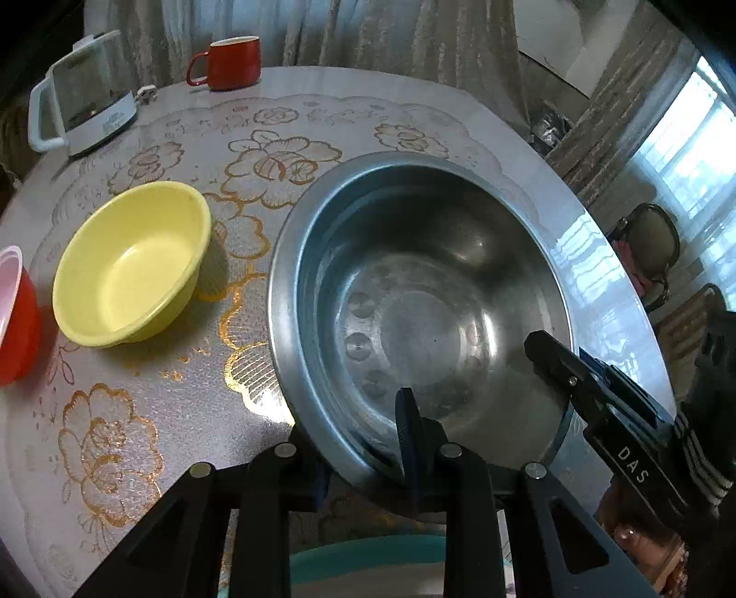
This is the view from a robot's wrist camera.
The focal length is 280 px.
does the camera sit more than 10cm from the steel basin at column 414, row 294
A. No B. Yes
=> B.
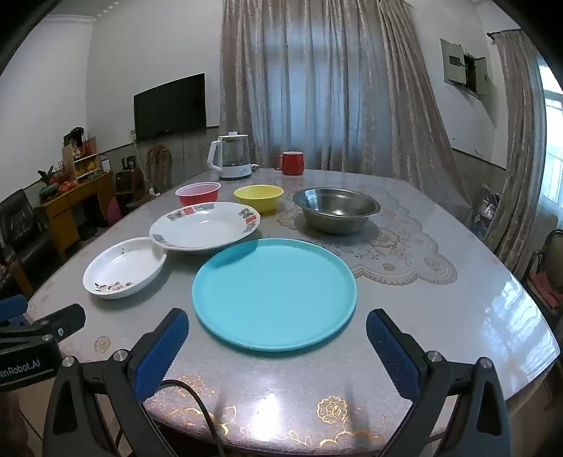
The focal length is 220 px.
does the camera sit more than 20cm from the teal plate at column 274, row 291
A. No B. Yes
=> B.
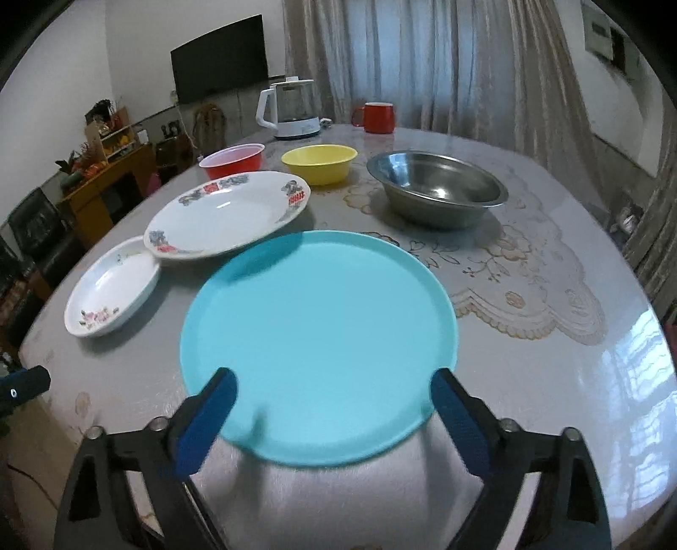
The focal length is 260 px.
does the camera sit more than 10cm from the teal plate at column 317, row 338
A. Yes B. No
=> A.
